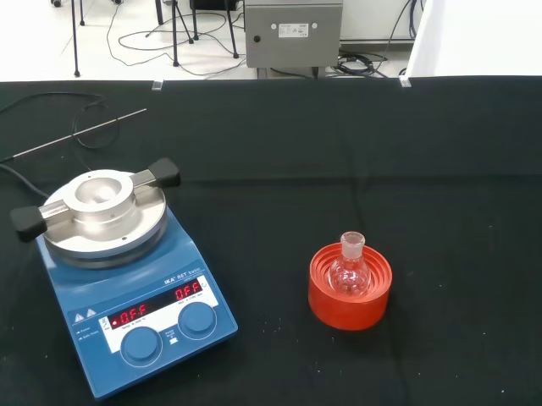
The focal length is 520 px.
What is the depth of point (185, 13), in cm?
314.8
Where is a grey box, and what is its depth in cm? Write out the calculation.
Position in the image: (294, 32)
Edge pixels: (246, 33), (340, 33)
Apparent span = 340 - 246 = 94 px
Physical span ≈ 42.3 cm
Depth = focal length * physical span / apparent span = 520 * 42.3 / 94 = 234.0 cm
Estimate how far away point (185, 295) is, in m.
0.572
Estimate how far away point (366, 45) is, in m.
2.792
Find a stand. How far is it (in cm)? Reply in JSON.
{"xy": [347, 315], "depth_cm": 57.8}
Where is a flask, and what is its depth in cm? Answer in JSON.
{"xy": [349, 267], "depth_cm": 59.0}
